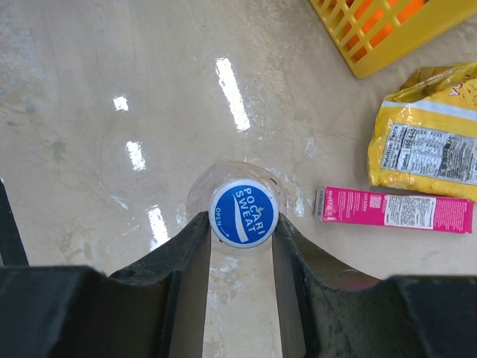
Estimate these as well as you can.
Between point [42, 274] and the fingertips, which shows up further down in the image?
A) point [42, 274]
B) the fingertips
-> A
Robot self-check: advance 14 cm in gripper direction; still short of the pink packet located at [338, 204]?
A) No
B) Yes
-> A
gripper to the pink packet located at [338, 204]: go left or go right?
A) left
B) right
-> B
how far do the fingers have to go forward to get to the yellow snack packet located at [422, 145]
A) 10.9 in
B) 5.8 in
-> B
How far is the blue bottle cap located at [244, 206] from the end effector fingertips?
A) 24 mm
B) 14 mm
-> A
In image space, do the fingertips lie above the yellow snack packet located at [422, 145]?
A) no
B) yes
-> A
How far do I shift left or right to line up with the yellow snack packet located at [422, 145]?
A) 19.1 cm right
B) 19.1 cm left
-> A
